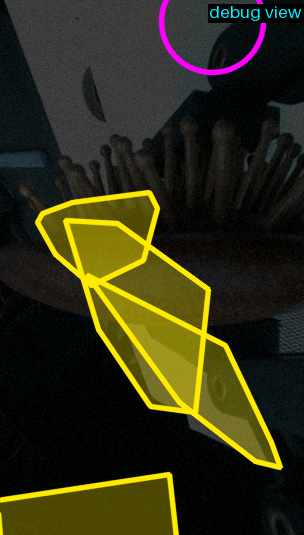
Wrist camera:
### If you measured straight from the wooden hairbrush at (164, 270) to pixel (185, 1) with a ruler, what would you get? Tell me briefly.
Best guess: 213 millimeters.

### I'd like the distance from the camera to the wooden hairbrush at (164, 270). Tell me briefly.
Looks like 56 millimeters.

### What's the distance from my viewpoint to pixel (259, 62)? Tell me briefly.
About 59 millimeters from the camera.

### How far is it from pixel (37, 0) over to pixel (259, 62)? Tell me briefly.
Best guess: 298 millimeters.

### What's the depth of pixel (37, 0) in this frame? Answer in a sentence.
The camera is 259 millimeters from pixel (37, 0).

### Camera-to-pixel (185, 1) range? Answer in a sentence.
The depth is 189 millimeters.

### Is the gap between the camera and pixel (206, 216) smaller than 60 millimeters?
no

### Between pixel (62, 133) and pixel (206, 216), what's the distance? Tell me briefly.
Roughly 310 millimeters.

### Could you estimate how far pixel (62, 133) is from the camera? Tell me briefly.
Around 330 millimeters.

